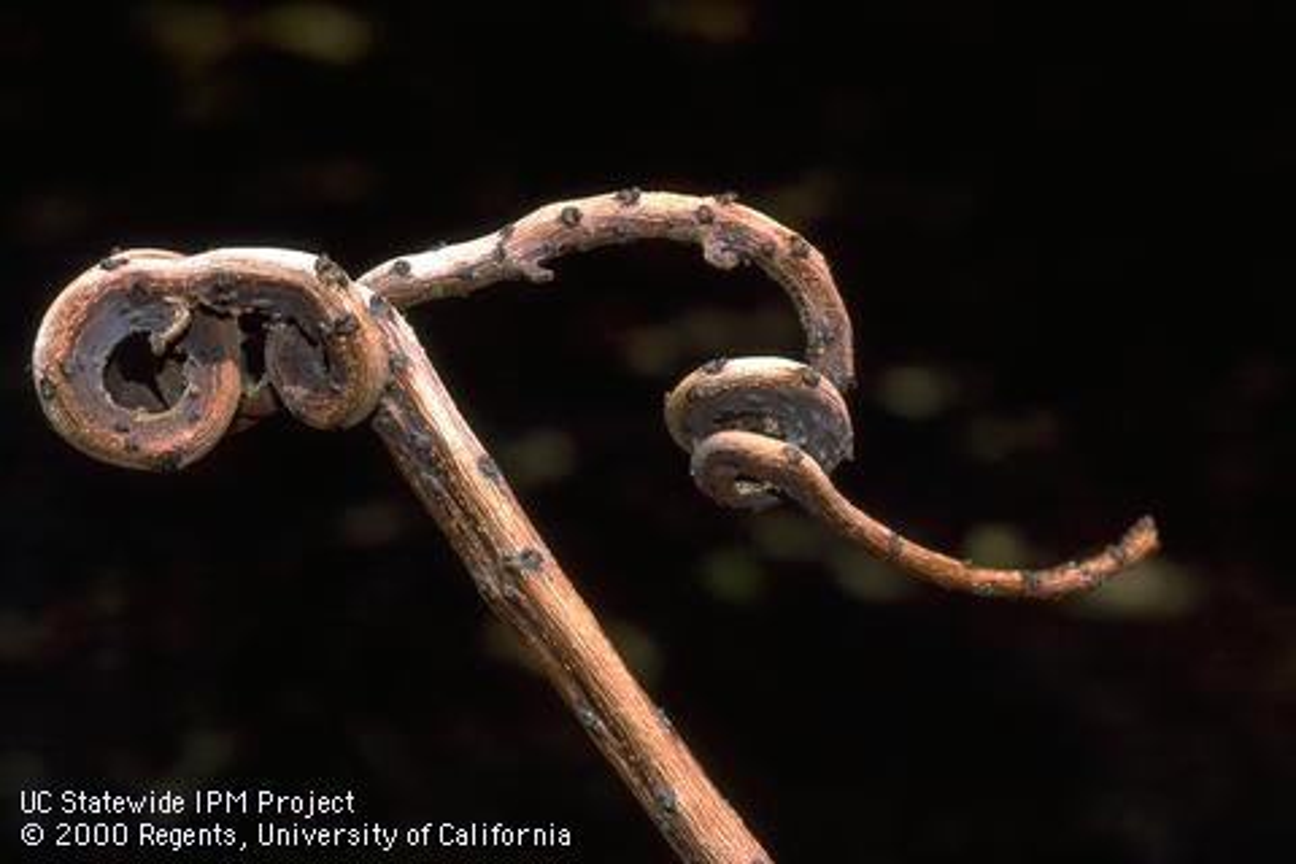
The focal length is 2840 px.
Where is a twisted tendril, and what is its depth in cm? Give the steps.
Pixel: (203, 352)
Edges: (33, 371), (373, 330)
Span in pixels = sqrt((373 - 33)**2 + (371 - 330)**2) = 342 px
Real span ~ 1.2 cm
Depth = focal length * real span / span in pixels = 2840 * 1.2 / 342 = 10.0 cm
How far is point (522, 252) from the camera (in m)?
0.10
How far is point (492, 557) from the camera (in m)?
0.10
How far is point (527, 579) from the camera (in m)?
0.10
